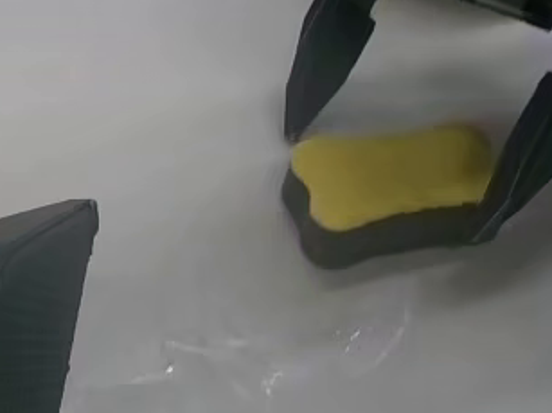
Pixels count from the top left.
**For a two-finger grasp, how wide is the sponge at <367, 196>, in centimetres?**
Probably around 3.5 cm.

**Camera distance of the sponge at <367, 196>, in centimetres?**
Roughly 20.3 cm.

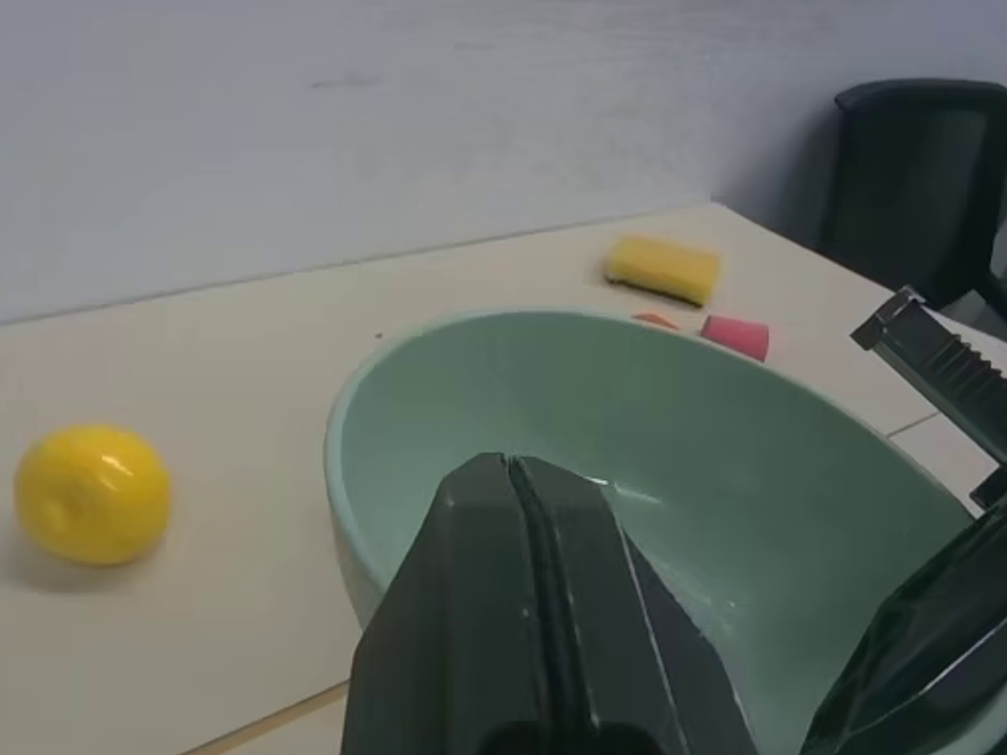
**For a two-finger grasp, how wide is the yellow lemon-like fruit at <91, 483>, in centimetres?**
Probably around 6.2 cm.

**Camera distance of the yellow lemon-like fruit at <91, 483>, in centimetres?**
Roughly 32.9 cm.

